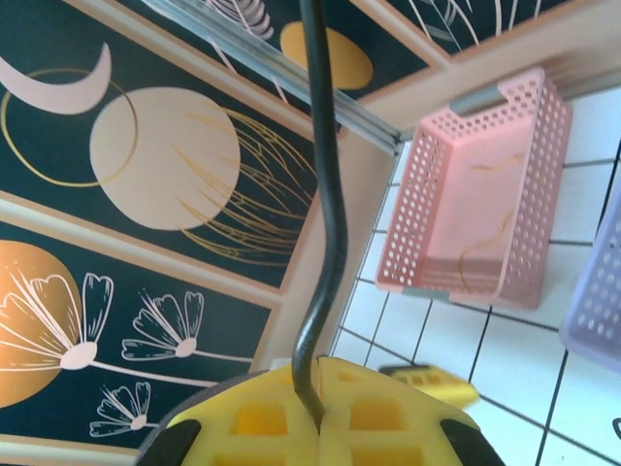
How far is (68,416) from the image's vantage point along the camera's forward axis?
62.8 centimetres

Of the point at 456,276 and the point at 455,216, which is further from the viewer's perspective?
the point at 455,216

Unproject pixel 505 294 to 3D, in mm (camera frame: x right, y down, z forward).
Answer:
(204, 60, 399)

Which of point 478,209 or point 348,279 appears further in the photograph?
point 348,279

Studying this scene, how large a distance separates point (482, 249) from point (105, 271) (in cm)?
59.4

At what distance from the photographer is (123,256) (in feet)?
2.13

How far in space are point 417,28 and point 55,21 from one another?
1.804 feet

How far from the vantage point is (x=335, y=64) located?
2.272ft

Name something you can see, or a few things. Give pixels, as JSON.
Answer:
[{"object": "black cable", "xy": [328, 194]}]

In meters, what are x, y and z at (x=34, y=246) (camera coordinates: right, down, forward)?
(-0.432, 0.014, 0.594)

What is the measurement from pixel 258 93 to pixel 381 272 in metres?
0.42

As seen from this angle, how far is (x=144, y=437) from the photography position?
0.68 meters

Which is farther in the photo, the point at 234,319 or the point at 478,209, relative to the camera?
the point at 234,319

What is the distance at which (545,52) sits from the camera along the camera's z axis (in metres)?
0.49

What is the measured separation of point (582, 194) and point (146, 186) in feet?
2.10

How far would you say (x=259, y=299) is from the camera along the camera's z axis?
0.76 meters

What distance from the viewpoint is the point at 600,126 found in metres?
0.45

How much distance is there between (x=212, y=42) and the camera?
2.265 feet
